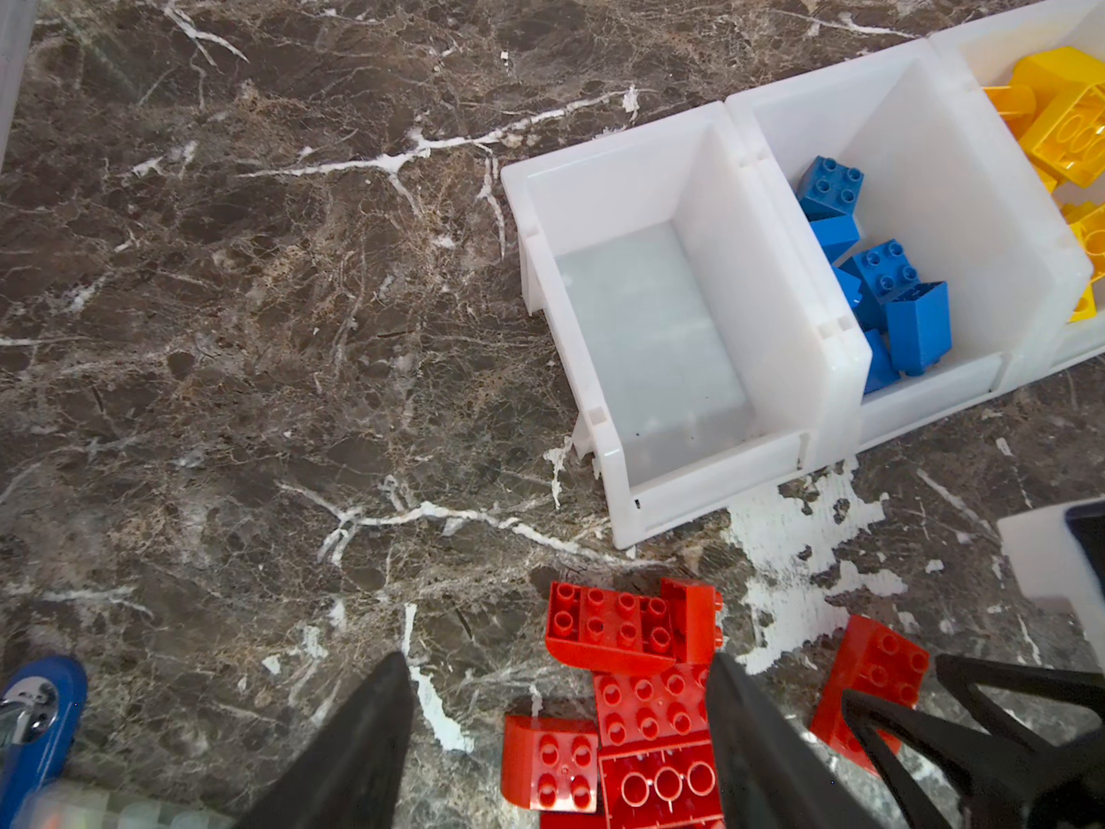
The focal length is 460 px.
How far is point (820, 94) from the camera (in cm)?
24.3
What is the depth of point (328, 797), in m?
0.061
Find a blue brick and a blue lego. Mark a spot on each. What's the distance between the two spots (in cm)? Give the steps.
Blue brick: pixel (836, 231), depth ≈ 27.2 cm
Blue lego: pixel (827, 191), depth ≈ 28.8 cm
Offset in the image plane ≈ 3.0 cm
Depth offset = 28.8 - 27.2 = 1.6 cm
Total distance = √(offset in the image plane² + depth offset²) = √(3.0² + 1.6²) = 3.4 cm
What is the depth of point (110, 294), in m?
0.288
